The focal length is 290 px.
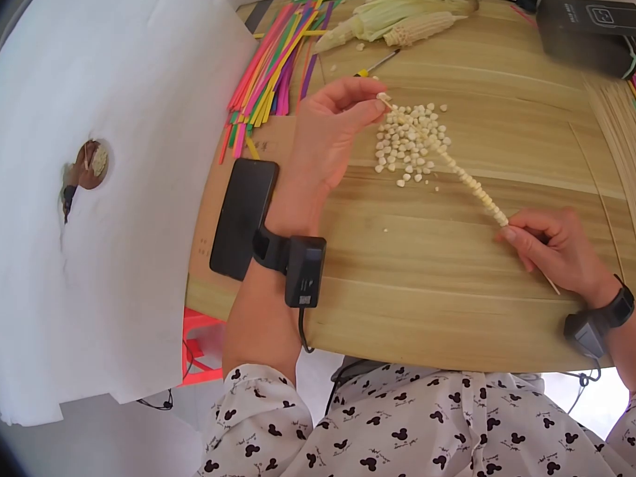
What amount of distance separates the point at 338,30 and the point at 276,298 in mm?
387

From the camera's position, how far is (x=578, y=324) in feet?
0.646

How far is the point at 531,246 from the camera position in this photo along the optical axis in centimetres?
21.6

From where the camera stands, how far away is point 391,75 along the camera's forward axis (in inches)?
13.48

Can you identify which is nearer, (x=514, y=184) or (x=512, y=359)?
(x=512, y=359)

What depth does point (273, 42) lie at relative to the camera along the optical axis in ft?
1.337

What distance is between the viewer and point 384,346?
12.04 inches

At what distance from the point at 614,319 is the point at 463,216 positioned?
224mm

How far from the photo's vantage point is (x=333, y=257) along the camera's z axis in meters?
0.345

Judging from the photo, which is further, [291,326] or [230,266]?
[230,266]

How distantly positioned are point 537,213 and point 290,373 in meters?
0.324

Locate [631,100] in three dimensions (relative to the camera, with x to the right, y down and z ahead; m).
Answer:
(0.472, -0.224, 0.195)

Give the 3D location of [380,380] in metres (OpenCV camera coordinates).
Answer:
(0.083, 0.213, 0.383)

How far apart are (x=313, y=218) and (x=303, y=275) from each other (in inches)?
2.54

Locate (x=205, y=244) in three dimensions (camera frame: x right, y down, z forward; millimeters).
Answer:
(-170, 9, 403)

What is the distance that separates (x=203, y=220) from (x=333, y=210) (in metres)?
0.204

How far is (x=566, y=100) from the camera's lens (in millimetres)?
249

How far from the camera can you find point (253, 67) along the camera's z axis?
0.413m

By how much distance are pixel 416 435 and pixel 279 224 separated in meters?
0.234

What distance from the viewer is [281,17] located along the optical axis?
0.413 m

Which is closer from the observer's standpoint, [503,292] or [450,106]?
[503,292]
